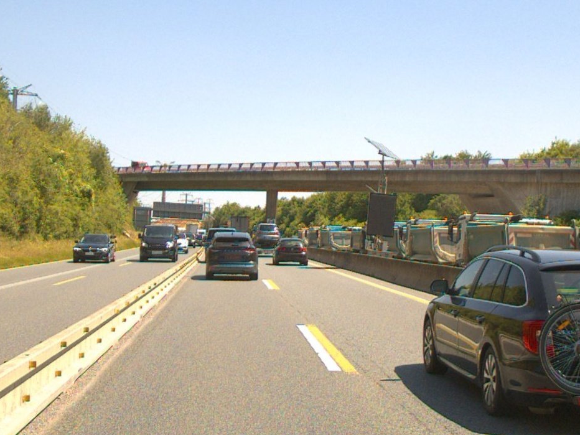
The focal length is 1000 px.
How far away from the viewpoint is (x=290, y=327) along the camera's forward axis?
16.8m

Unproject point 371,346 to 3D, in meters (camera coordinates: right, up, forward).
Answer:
(1.16, -1.74, 14.29)

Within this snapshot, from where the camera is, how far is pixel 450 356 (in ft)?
36.0

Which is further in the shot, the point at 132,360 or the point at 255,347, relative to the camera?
the point at 255,347

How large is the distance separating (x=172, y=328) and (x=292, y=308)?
5.58 metres

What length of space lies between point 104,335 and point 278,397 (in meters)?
4.01

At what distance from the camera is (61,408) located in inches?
340

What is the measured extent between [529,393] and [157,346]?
262 inches

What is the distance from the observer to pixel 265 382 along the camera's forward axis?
10.6 metres

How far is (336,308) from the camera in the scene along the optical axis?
21.2m

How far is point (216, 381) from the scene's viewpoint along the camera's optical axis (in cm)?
1048

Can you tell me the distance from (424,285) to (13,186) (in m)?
34.4

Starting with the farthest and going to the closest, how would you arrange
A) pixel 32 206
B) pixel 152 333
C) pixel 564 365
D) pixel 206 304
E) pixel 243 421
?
pixel 32 206
pixel 206 304
pixel 152 333
pixel 243 421
pixel 564 365

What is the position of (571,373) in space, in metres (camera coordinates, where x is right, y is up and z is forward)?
(2.01, -1.06, 7.23)

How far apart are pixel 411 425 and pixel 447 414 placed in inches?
30.5

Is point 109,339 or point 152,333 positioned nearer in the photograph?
point 109,339

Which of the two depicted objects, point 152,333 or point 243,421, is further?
point 152,333

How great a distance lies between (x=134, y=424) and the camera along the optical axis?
315 inches

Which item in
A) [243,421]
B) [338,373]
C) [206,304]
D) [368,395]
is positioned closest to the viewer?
[243,421]

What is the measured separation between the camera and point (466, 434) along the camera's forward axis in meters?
7.94

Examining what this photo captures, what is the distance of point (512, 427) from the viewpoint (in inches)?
328

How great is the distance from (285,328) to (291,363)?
4349mm

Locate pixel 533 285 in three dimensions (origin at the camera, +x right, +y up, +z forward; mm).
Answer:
(1752, -469, 7294)
